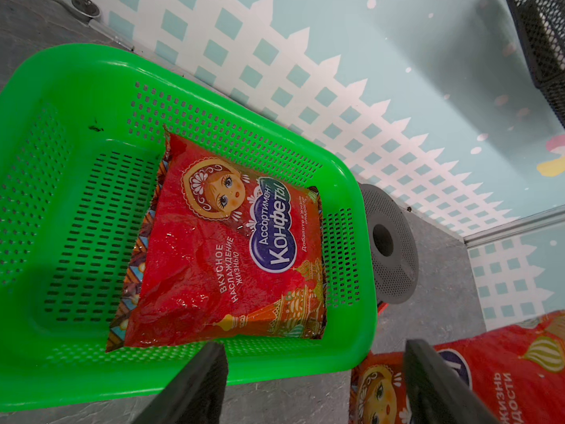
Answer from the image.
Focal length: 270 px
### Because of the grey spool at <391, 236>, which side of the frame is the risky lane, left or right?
Right

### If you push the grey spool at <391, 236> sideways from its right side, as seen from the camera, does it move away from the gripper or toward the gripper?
Toward the gripper

